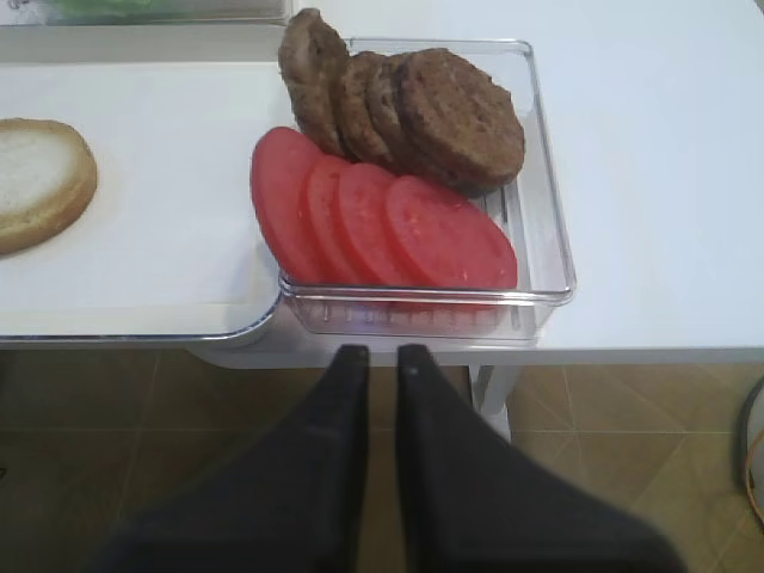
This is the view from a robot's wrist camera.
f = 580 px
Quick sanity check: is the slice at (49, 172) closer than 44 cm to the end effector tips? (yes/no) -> yes
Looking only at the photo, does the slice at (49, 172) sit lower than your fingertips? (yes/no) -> no
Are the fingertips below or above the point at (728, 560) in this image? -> above
